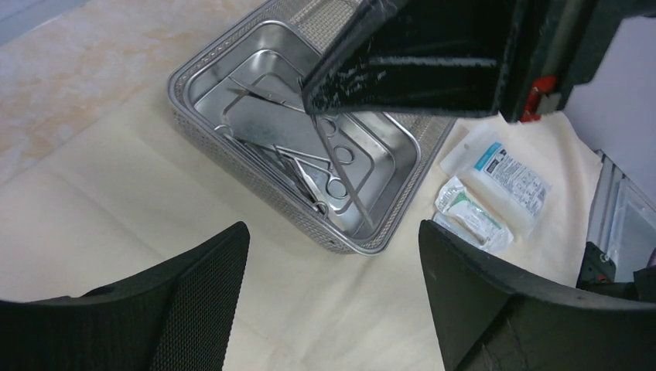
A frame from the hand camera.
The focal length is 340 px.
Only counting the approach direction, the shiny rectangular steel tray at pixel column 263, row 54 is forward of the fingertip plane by thirty centimetres.
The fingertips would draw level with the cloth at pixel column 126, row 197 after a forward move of eleven centimetres.
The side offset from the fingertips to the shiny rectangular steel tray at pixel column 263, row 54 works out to nine centimetres left.
